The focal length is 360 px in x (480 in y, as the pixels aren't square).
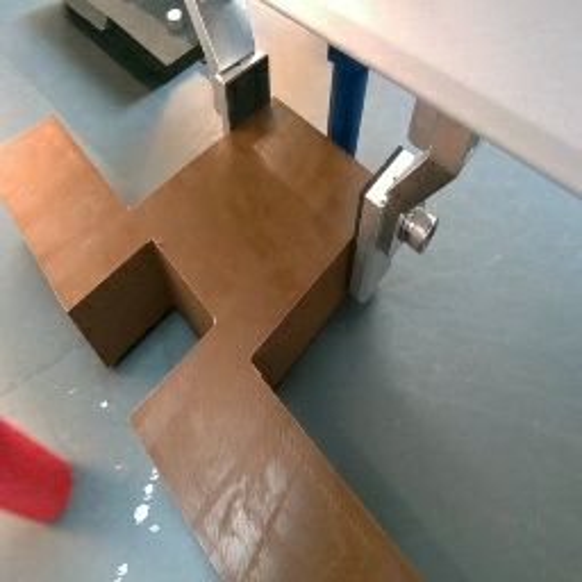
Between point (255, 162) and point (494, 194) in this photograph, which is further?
point (494, 194)

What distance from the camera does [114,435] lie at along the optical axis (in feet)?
0.399

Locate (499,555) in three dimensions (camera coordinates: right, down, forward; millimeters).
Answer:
(65, 60, 106)

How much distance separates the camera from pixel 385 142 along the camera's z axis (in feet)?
0.612

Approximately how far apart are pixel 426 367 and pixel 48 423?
13.7cm

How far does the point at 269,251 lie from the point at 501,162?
0.444ft

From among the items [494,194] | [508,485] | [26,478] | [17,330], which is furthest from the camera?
[494,194]

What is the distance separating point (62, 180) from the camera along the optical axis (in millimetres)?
138

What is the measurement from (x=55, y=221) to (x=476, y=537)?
163 millimetres

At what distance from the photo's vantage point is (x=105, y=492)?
11.4cm

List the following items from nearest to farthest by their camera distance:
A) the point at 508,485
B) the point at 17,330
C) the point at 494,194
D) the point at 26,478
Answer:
the point at 26,478 → the point at 508,485 → the point at 17,330 → the point at 494,194

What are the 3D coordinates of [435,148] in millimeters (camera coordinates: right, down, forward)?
(41, -29, 95)

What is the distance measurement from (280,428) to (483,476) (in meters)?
0.072

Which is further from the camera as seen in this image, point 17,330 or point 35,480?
point 17,330

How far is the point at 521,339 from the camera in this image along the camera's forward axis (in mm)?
137

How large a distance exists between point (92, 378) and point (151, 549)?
0.170 ft

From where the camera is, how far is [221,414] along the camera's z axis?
0.098m

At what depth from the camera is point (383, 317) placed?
0.464ft

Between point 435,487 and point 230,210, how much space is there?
100 millimetres

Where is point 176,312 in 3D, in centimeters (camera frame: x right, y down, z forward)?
(-4.3, 0.7, 14.2)

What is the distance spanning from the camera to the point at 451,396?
12.7cm

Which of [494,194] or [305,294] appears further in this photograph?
[494,194]

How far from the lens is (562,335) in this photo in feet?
0.451
